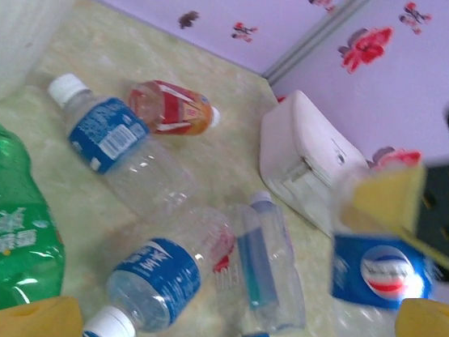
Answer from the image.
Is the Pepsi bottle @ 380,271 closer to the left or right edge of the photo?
right

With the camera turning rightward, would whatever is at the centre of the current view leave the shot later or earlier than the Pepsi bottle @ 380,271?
earlier

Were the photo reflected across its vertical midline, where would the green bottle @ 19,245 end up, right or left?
right

